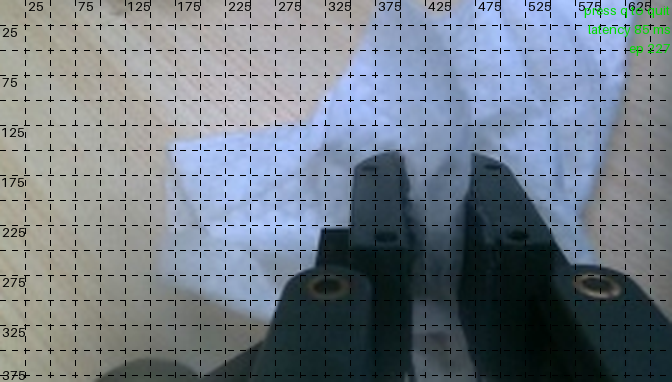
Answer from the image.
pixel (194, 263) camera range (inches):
4.0
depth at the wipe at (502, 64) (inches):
4.2
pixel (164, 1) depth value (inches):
5.9
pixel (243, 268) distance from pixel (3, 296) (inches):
2.1
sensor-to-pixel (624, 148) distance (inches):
4.7
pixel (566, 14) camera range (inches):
4.9
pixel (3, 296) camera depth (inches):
4.5
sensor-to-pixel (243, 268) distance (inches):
3.8
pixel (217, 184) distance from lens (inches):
4.1
